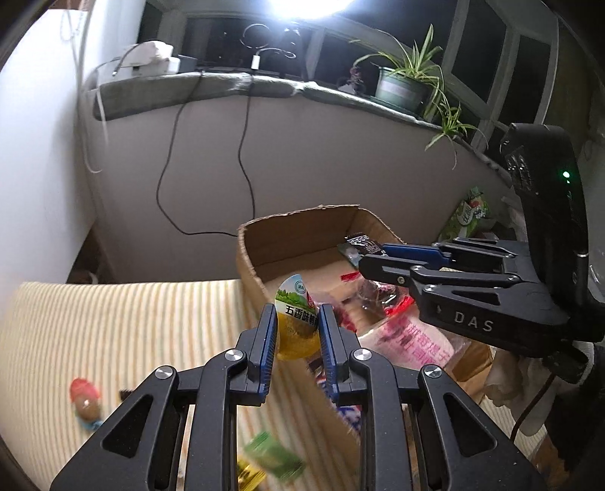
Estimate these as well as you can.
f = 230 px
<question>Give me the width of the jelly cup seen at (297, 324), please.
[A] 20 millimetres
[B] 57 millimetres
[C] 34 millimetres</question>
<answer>[A]</answer>
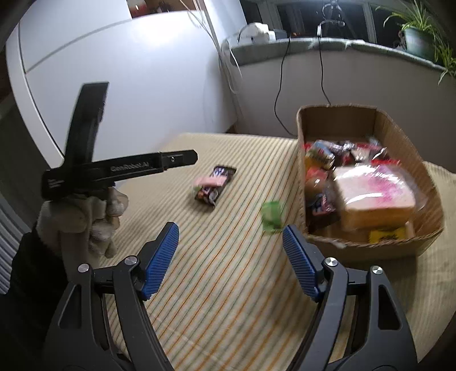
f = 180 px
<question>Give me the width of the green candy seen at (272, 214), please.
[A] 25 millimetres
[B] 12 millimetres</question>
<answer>[A]</answer>
